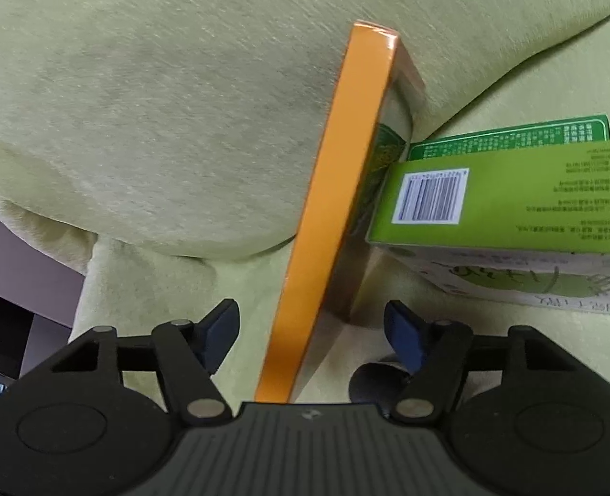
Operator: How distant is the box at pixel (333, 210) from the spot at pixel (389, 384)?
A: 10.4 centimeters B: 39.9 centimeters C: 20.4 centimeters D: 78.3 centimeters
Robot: A
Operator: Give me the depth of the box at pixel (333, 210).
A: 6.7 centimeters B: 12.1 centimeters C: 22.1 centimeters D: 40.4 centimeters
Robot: B
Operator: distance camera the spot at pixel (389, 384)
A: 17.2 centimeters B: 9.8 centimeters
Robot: A
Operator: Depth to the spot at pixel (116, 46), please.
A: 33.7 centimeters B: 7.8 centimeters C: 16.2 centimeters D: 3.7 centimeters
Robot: C
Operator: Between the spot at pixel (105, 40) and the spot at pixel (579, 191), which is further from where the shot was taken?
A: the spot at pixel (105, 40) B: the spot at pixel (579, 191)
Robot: A
